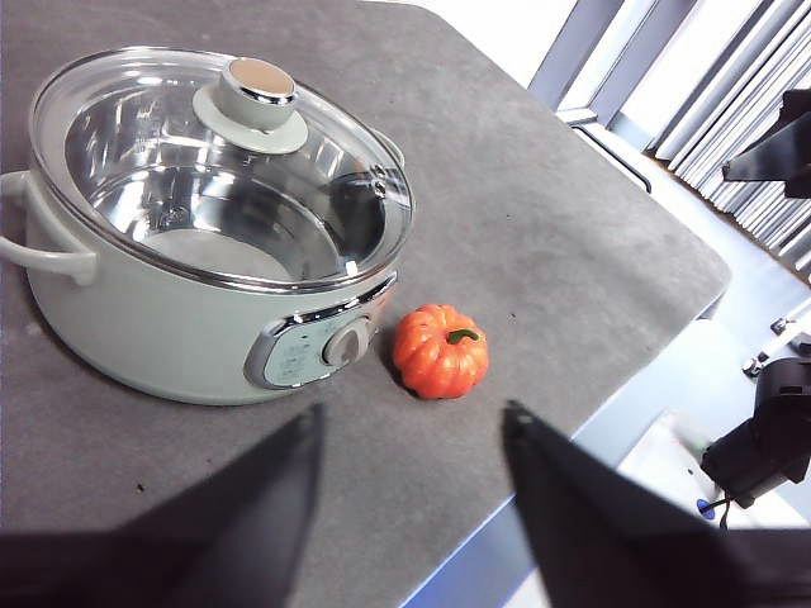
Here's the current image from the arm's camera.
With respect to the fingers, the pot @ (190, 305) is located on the left.
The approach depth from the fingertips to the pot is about 18 centimeters.
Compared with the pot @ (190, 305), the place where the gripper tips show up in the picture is lower.
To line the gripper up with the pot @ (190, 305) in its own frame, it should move 12 centimeters left and 4 centimeters down.
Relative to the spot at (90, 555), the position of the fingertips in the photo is higher.
